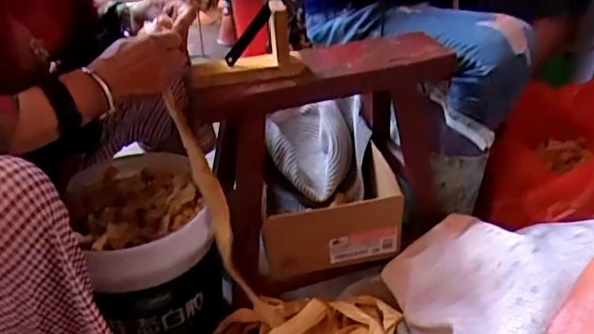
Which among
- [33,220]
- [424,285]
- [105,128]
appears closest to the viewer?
[33,220]

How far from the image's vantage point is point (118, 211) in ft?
2.693

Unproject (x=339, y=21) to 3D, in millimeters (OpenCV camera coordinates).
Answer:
(81, -281, 1065)

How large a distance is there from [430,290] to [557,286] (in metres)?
0.194

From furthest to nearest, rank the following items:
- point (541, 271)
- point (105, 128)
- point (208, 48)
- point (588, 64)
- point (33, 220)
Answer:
1. point (208, 48)
2. point (588, 64)
3. point (105, 128)
4. point (541, 271)
5. point (33, 220)

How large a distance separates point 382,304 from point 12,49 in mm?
601

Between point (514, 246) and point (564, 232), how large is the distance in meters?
0.081

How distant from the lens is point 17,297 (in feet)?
1.848

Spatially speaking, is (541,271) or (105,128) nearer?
(541,271)

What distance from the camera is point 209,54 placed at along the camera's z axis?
212.2cm

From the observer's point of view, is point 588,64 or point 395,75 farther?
point 588,64

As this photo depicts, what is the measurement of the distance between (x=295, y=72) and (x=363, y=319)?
1.191 feet

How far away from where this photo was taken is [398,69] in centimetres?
81.0

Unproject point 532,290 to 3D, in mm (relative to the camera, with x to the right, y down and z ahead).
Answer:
(275, 145, 651)

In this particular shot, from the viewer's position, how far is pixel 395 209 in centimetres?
82.1

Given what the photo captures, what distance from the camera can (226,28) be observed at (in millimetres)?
1942

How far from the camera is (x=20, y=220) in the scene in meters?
0.533

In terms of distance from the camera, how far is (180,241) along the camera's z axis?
30.43 inches

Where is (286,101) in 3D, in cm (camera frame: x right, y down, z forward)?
(-1.5, -8.9, 74.9)

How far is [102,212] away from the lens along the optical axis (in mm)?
811

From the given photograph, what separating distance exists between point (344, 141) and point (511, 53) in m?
0.312

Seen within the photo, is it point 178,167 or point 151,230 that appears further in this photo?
point 178,167

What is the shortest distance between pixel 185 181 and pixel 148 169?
0.340 ft
